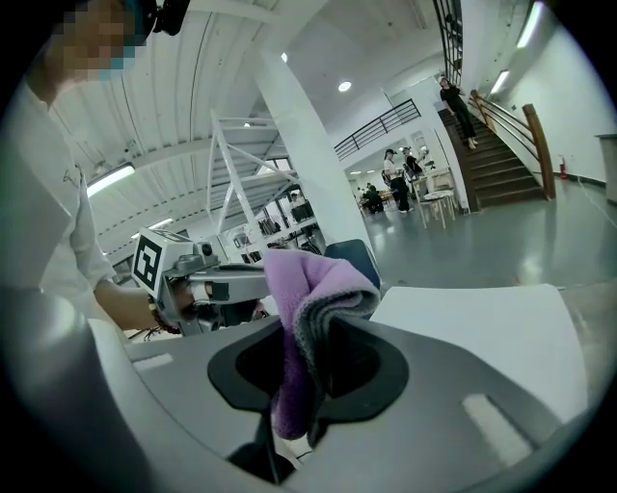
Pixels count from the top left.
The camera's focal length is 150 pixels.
- What depth would a depth sensor at the camera report for the spot at (248, 225)? Round it.
- Approximately 113 centimeters.
- Is the spot at (283, 111) at a shallower depth than the spot at (415, 280)?
- Yep.
- Find the depth of the spot at (423, 284). Round it.
- Approximately 97 centimeters.
- How long would a straight line from the spot at (445, 245) to the spot at (248, 225) be? Round it.
- Approximately 201 centimeters.
